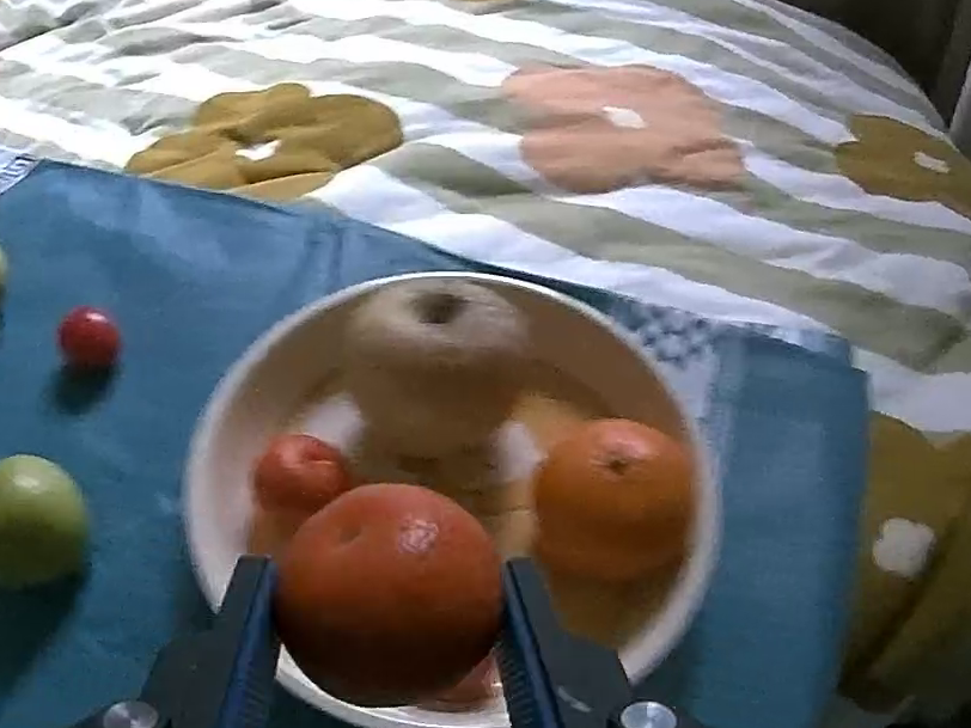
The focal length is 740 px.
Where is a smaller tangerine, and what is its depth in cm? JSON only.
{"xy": [392, 589], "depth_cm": 10.0}
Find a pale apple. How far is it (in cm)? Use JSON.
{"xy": [440, 344], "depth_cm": 25.9}
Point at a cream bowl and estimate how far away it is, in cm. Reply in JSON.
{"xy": [207, 536], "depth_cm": 25.6}
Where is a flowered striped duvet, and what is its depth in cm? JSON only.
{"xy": [500, 105], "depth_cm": 77.2}
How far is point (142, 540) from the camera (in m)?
0.289
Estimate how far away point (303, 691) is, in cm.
22.0
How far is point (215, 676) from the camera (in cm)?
8.4
